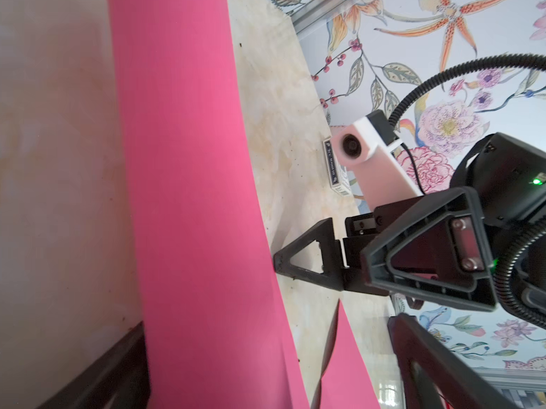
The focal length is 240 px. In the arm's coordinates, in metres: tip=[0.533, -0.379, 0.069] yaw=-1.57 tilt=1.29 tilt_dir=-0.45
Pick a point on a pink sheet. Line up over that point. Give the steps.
Pink sheet: at (346, 391)
Spot straight below the gripper: (191, 334)
Error right in the image ~ 0.215 m
Error up in the image ~ -0.038 m
Image right, in the arm's axes = (cos(yaw), sin(yaw)) = (cos(-1.57), sin(-1.57)) = (0.001, -1.000)
Image up, in the arm's axes = (-sin(yaw), cos(yaw)) = (1.000, 0.001)
Move = error right * image right + error up * image up = 0.215 * (0.001, -1.000) + (-0.038) * (1.000, 0.001) = (-0.038, -0.215) m
New position = tip + move = (0.533, -0.379) + (-0.038, -0.215) = (0.495, -0.594) m
Distance to move = sqrt((-0.038)**2 + (-0.215)**2) = 0.218 m
Lined up to begin with (within 0.02 m)? 0.218 >= 0.02, so no
